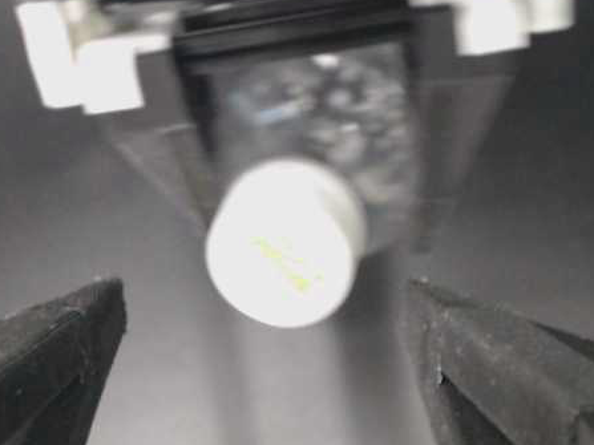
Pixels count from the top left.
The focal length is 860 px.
pixel of the cap ... [285, 242]
